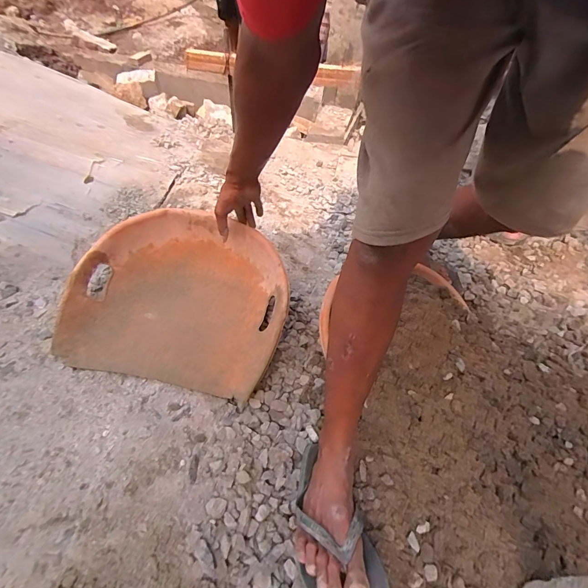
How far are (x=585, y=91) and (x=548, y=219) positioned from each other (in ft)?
0.573

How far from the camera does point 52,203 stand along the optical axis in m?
0.923

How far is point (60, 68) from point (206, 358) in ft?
5.965

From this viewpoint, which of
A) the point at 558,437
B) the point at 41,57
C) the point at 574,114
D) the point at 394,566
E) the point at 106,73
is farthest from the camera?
the point at 106,73

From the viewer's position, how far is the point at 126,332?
69.8 cm

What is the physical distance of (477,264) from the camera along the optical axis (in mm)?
1014

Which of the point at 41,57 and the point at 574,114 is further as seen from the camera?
the point at 41,57

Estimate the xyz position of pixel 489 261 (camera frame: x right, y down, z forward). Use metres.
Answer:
(0.570, -0.096, 1.033)

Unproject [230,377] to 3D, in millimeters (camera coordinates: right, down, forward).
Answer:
(-117, 154, 653)

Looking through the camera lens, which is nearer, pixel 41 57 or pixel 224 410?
pixel 224 410

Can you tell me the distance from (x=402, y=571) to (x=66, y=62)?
7.707ft

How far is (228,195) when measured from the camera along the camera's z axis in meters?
0.656

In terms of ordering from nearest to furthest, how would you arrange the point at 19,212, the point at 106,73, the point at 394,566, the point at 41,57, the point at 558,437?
the point at 394,566, the point at 558,437, the point at 19,212, the point at 41,57, the point at 106,73

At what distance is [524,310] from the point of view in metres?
0.969

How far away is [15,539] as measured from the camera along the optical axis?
43.5 cm

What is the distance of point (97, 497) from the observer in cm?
47.3

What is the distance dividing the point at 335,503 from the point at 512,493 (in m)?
0.384

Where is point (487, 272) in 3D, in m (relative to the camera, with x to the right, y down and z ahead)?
(0.555, -0.062, 1.017)

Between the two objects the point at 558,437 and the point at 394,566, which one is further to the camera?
the point at 558,437

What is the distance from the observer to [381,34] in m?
0.370

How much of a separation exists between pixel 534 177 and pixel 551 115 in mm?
99

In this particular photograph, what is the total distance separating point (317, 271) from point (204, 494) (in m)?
0.632

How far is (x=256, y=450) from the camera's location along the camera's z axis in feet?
2.012
